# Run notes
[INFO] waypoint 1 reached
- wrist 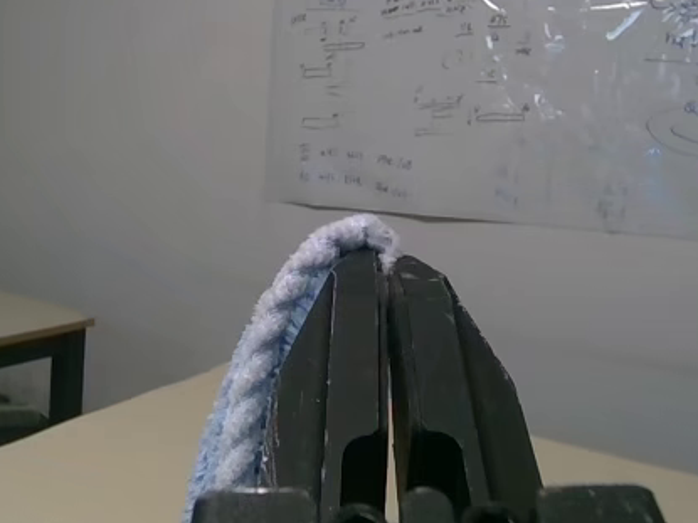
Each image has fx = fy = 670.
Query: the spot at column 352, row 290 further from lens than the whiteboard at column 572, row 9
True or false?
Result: False.
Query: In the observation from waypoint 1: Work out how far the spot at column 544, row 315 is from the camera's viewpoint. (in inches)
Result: 46.1 in.
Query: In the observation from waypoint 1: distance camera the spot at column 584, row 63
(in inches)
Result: 42.8 in.
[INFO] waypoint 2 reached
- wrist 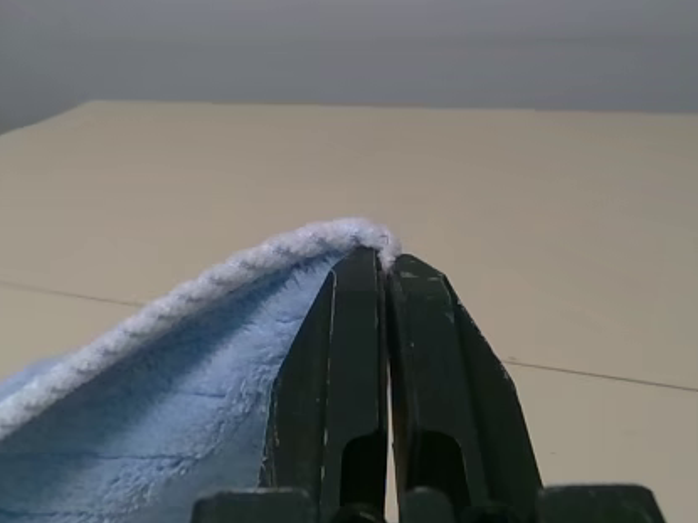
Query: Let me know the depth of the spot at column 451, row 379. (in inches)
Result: 3.5 in.
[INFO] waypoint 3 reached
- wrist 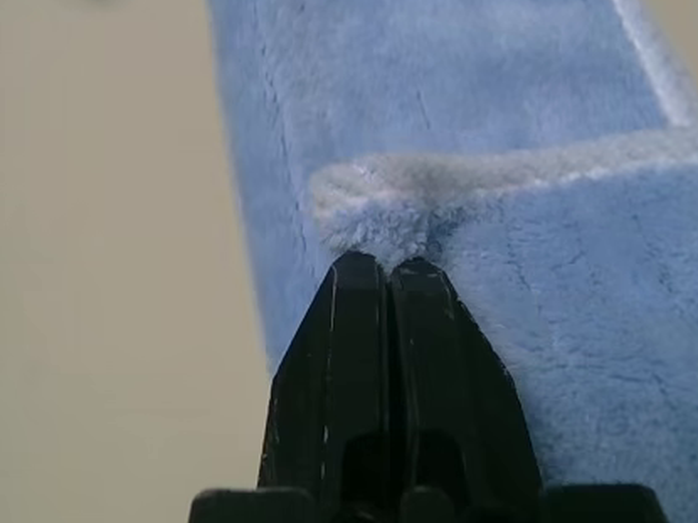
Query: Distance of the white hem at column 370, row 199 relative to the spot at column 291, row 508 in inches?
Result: 3.1 in.
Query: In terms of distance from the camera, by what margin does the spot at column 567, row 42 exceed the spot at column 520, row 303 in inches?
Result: 1.4 in.
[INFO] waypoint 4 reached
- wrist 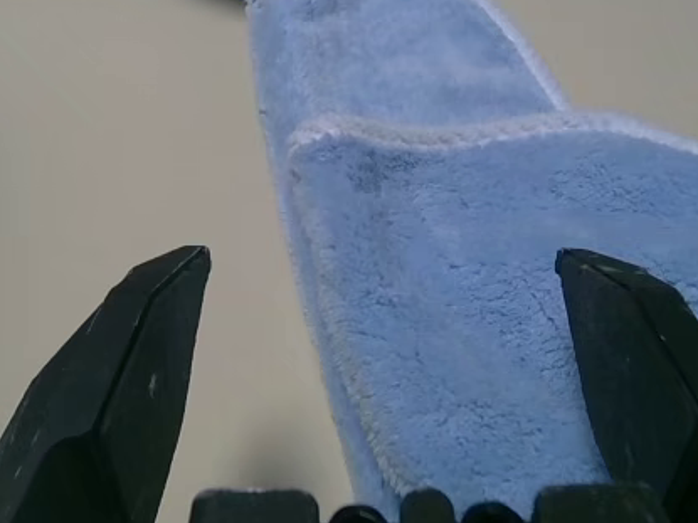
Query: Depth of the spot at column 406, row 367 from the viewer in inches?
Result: 6.3 in.
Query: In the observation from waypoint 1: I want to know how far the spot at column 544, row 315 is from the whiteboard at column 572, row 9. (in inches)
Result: 20.5 in.
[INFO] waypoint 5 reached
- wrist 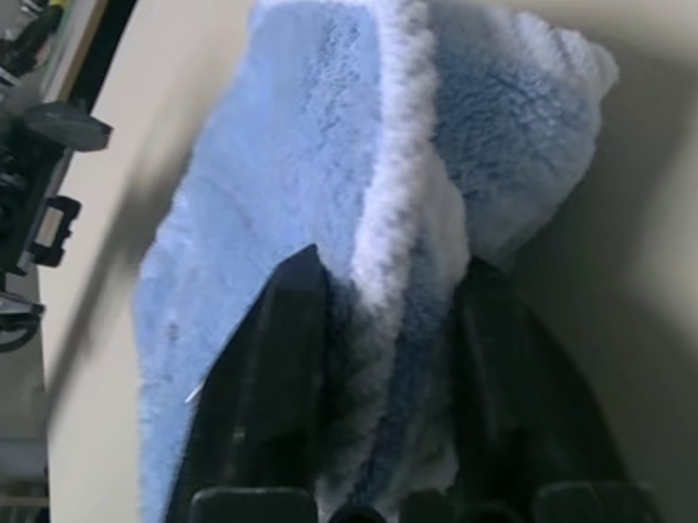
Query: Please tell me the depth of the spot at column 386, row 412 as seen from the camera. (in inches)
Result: 4.1 in.
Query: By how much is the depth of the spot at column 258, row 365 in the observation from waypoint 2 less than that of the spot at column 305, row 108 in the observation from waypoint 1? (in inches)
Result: 47.1 in.
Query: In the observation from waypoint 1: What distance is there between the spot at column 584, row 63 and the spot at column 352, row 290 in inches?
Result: 43.5 in.
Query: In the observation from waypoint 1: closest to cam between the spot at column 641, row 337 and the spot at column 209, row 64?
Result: The spot at column 641, row 337.
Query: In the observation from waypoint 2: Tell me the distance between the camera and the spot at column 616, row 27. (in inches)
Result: 41.1 in.
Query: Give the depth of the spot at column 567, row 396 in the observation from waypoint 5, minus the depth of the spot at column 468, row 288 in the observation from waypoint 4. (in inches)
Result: -3.5 in.
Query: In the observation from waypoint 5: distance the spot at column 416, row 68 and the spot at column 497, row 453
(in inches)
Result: 2.5 in.
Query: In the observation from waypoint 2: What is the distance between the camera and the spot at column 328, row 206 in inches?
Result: 25.2 in.
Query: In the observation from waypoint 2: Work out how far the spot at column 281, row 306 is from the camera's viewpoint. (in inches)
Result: 5.1 in.
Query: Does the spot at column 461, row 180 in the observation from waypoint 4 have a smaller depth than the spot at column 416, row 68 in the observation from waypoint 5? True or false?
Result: False.
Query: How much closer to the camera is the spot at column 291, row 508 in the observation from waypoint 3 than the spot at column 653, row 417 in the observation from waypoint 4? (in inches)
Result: 1.0 in.
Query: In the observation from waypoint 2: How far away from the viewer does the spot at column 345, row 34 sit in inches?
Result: 46.5 in.
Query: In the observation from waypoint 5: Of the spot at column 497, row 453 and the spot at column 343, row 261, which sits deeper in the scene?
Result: The spot at column 343, row 261.
